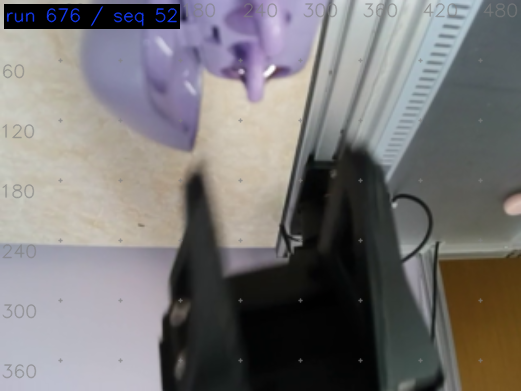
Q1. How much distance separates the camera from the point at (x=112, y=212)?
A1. The range from the camera to the point at (x=112, y=212) is 61.7 cm.

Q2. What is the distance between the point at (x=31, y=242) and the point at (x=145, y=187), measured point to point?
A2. Taking depth into account, the point at (x=31, y=242) and the point at (x=145, y=187) are 32.8 cm apart.

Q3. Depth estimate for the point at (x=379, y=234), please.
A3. From where the picture was taken, the point at (x=379, y=234) is about 10.8 cm away.

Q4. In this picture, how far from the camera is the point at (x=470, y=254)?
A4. Seen from the camera, the point at (x=470, y=254) lies at a depth of 80.1 cm.

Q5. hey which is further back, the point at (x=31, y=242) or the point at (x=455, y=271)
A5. As for the point at (x=31, y=242) and the point at (x=455, y=271), the farther away is the point at (x=455, y=271).

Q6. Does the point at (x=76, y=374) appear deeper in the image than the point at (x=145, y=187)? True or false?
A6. true

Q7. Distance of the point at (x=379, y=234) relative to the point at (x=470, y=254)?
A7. A straight line from the point at (x=470, y=254) to the point at (x=379, y=234) would be 80.6 cm long.

